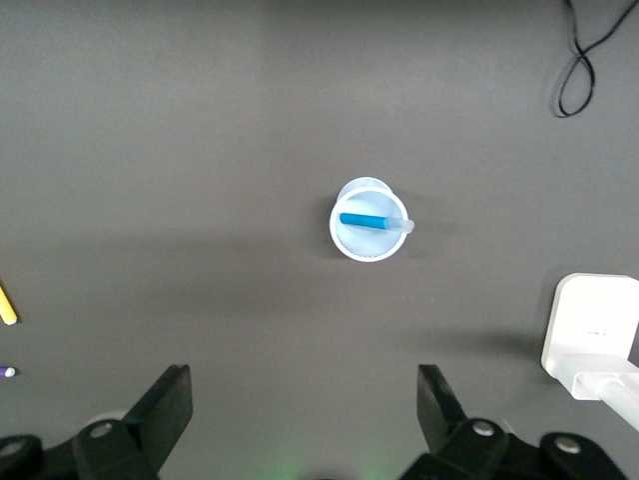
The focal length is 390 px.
How far do you reckon the point at (540, 400) is from the blue cup at (364, 242)? Report lengths in centimetres. -> 40.6
How far do you reckon the point at (249, 386) is from the point at (441, 256)? Report lengths in centimetres. -> 37.1
How far do you reckon the point at (96, 227) is from the point at (470, 344)? Report lengths in centimetres. -> 59.4
How far do you reckon the point at (157, 198) is from the point at (320, 246)? Report lengths in centimetres. -> 24.5
the camera and the point at (320, 246) less than 100 centimeters apart? (Y/N) -> Y
Give the depth of the blue cup at (364, 242) relative to the camera. Report lengths in centimetres. -> 51.2
